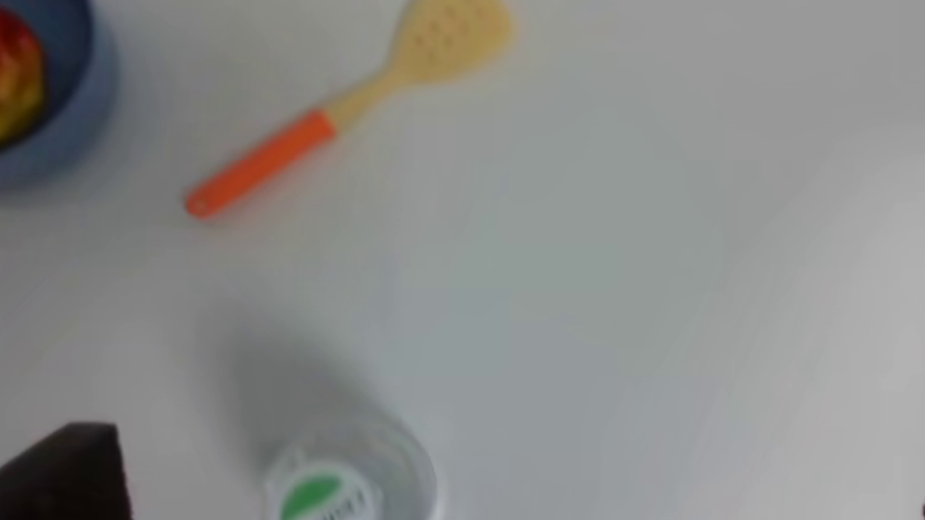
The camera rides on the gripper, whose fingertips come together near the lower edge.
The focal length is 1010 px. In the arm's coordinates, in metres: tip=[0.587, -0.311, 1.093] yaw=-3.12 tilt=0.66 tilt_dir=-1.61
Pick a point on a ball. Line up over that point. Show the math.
Ball: pixel (5, 73)
Spot straight below the gripper: (483, 517)
Gap right in the image ≈ -0.211 m
Gap up in the image ≈ 0.192 m
Image right, in the arm's axes = (cos(yaw), sin(yaw)) = (cos(-3.12), sin(-3.12)) = (-1.000, -0.022)
Image up, in the arm's axes = (-sin(yaw), cos(yaw)) = (0.022, -1.000)
Move = gap right · image right + gap up · image up = -0.211 · (-1.000, -0.022) + 0.192 · (0.022, -1.000) = (0.215, -0.187) m
New position = tip + move = (0.587, -0.311) + (0.215, -0.187) = (0.802, -0.498) m
Length of the move = √(0.215² + (-0.187)²) = 0.285 m
Already lined up (within 0.02 m)? 0.285 ≥ 0.02, so no
